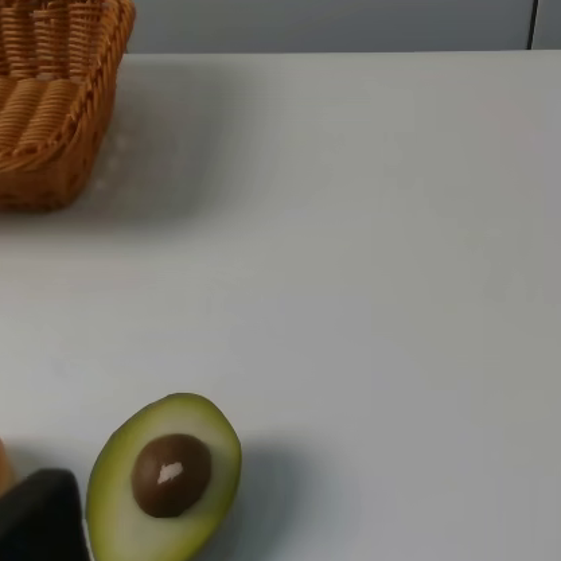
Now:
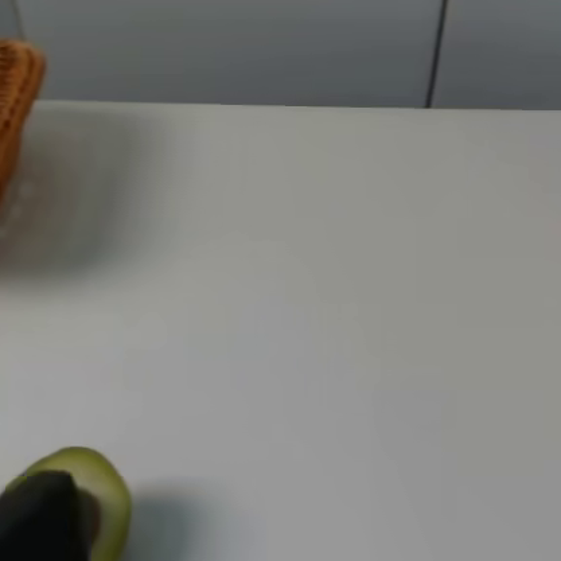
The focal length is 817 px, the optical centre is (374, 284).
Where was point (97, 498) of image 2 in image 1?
[207, 445]
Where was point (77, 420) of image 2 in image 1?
[181, 369]
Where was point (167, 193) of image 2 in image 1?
[263, 141]
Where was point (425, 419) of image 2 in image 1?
[545, 369]
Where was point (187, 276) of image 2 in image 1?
[287, 224]
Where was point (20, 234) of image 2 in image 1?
[118, 185]
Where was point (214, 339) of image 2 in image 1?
[317, 288]
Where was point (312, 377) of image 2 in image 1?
[421, 326]
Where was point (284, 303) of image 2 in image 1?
[388, 250]
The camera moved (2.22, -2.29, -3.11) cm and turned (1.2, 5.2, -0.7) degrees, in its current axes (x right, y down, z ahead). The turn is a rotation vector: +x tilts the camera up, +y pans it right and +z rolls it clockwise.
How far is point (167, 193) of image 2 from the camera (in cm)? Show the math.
Same point in image 1: (263, 141)
Lens distortion: small
Without the rotation = (263, 141) rotated by (-1.2, -5.2, 0.7) degrees = (189, 155)
Shift in y = 155 - 193 = -38 px
Pixels from centre = 155 - 284 = -129 px
Depth = (focal length * move down - pixels from centre * move ahead) / shift = (817 * (-2.29) - (-129) * (-3.11)) / (-38) = (-1870.93 - 401.19) / (-38) = -2272.12 / (-38) = 59.8 cm
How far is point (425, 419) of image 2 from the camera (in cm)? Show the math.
Same point in image 1: (545, 369)
Lens distortion: small
Without the rotation = (545, 369) rotated by (-1.2, -5.2, 0.7) degrees = (468, 387)
Shift in x = 468 - 425 = 43 px
Pixels from centre = 468 - 374 = 94 px
Depth = (focal length * move right - pixels from centre * move ahead) / shift = (817 * 2.22 - 94 * (-3.11)) / 43 = (1813.74 - (-292.34)) / 43 = 2106.08 / 43 = 49.0 cm
